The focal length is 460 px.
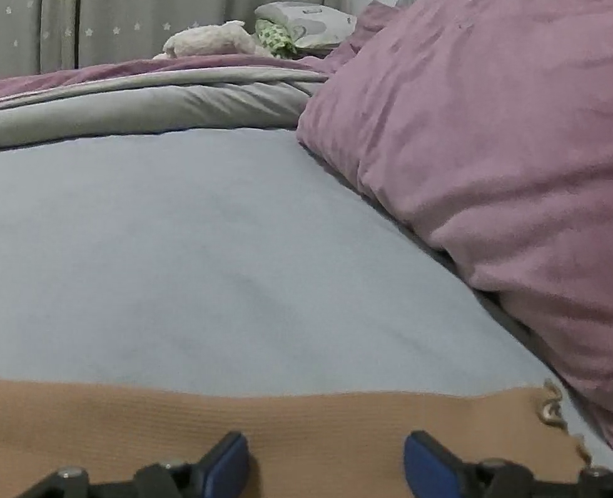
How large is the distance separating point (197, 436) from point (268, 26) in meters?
1.880

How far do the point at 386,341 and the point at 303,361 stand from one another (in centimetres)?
4.2

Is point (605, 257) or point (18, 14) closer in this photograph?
point (605, 257)

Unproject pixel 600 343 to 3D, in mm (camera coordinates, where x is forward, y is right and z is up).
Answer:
(168, 127, -36)

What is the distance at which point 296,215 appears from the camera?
14.35 inches

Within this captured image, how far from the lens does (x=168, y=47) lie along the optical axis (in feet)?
2.926

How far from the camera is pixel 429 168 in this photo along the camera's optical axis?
0.302 metres

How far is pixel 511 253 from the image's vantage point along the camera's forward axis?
22.4 cm

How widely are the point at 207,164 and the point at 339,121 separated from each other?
6.17 inches

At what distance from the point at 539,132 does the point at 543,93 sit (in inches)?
0.97

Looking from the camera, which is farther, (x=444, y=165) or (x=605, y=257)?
(x=444, y=165)

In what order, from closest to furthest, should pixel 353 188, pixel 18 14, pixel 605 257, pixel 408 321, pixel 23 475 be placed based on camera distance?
pixel 23 475
pixel 605 257
pixel 408 321
pixel 353 188
pixel 18 14

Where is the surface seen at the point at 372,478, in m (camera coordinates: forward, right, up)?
(0.137, 0.021, -0.075)

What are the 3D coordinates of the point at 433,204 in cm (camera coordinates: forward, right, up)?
(29.6, 8.3, 3.0)

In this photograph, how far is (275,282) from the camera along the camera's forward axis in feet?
0.865

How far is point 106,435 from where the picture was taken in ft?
0.431

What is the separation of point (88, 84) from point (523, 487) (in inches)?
32.49

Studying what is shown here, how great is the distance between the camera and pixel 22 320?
221 millimetres

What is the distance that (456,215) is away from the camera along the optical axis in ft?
0.896

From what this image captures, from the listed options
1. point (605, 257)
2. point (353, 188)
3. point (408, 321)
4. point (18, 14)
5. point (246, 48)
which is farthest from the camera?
point (18, 14)

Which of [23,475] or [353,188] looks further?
[353,188]

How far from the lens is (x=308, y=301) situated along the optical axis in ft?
0.801

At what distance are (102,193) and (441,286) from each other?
0.325 metres
